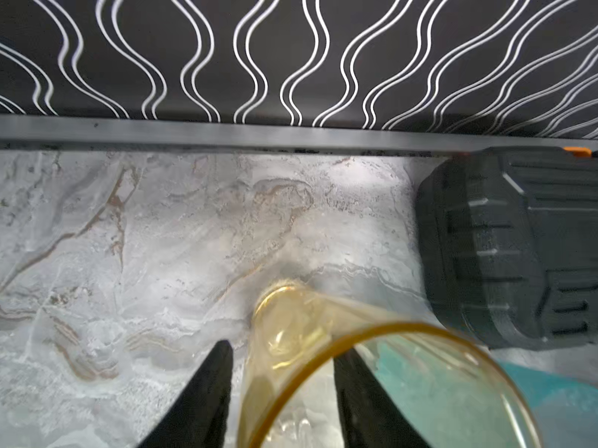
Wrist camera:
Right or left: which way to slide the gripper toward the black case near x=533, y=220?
right

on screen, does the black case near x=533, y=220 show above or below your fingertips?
above

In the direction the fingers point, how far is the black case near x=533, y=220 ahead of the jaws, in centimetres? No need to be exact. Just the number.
9

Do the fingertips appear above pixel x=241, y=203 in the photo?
no

